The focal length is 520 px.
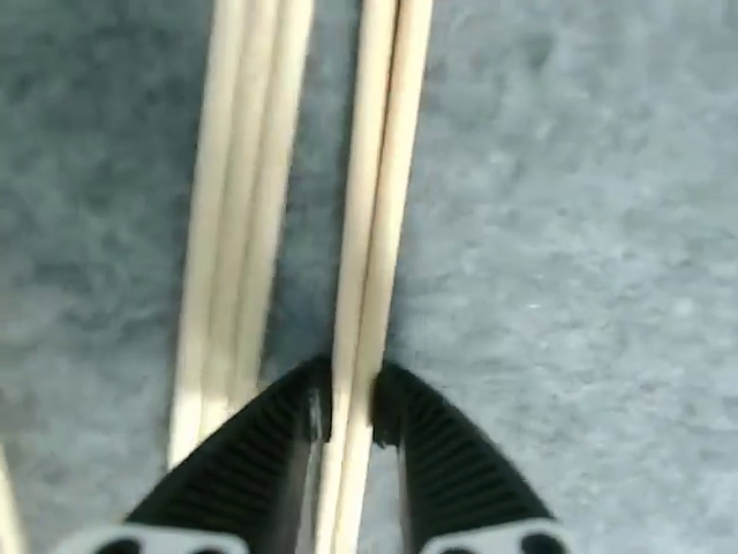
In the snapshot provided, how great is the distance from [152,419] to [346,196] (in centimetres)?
7.2

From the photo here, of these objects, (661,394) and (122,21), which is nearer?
(122,21)

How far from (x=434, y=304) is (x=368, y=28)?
5.5cm

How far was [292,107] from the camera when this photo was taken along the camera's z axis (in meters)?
0.10

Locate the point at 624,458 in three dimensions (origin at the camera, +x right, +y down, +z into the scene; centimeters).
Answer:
(5.9, 4.4, 12.8)

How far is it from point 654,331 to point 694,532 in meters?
0.06

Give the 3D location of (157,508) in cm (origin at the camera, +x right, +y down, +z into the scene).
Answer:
(-3.4, 3.5, 7.9)

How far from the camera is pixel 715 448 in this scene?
0.13 meters

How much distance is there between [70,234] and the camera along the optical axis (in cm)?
10.8

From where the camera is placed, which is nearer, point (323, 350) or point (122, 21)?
point (122, 21)

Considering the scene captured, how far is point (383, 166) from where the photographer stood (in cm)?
10.1

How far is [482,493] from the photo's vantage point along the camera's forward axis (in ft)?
0.28

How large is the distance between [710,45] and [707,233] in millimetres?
36

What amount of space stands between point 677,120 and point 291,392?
3.57 inches

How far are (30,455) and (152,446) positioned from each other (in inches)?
1.25

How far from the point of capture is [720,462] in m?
0.13

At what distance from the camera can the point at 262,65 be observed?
0.312 feet

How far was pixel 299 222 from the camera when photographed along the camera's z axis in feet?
0.35

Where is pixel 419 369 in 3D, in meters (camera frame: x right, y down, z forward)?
(0.008, 0.021, 0.119)

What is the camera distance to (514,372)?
0.12 meters
